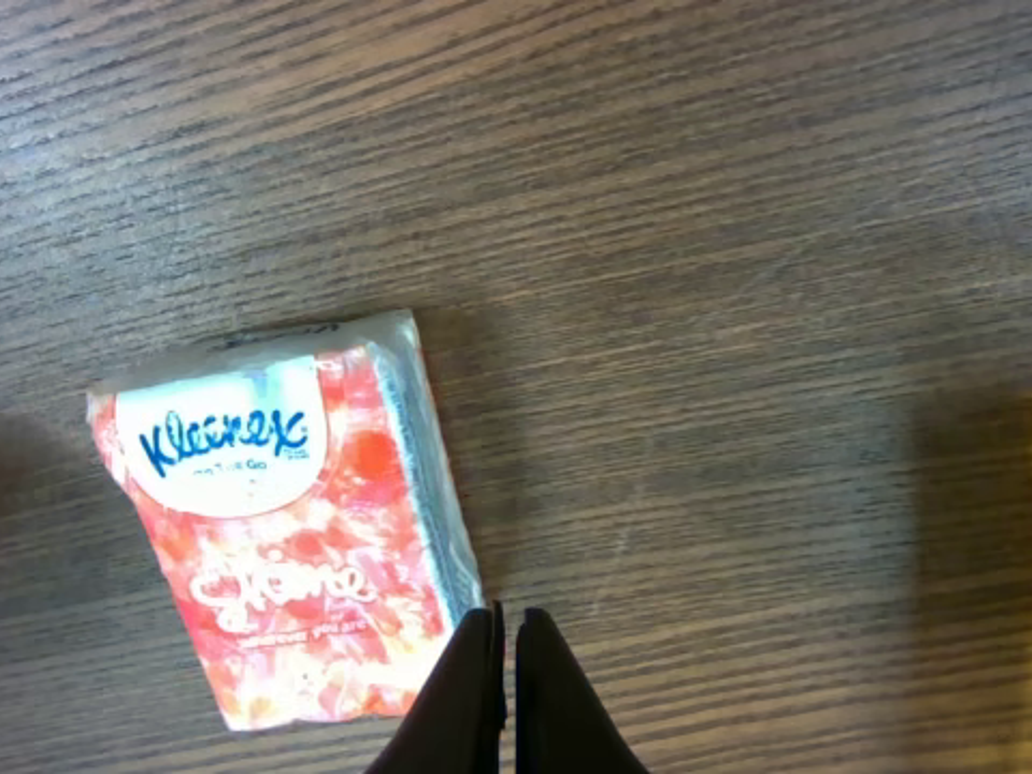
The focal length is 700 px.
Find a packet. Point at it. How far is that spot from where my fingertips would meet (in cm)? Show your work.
Where the fingertips would meet: at (507, 641), depth ≈ 9.5 cm
Packet: at (269, 443), depth ≈ 11.6 cm
Ahead = object depth - fingertip depth = 11.6 - 9.5 = 2.1 cm
Right of the fingertips ≈ -4.0 cm
Down from the fingertips ≈ -2.5 cm
Total distance = sqrt(ahead^2 + right^2 + down^2) = sqrt(2.1^2 + (-4.0)^2 + (-2.5)^2) = 5.2 cm
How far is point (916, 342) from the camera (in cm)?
12.9
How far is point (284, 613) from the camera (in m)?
0.13
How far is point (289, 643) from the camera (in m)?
0.13
